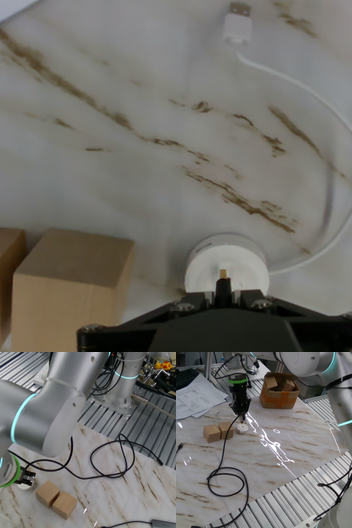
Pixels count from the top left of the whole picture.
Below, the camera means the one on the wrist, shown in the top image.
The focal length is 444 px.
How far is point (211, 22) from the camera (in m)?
0.267
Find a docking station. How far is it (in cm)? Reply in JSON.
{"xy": [225, 264], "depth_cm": 30.4}
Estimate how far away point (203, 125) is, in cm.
29.0
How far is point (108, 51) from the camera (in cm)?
27.2
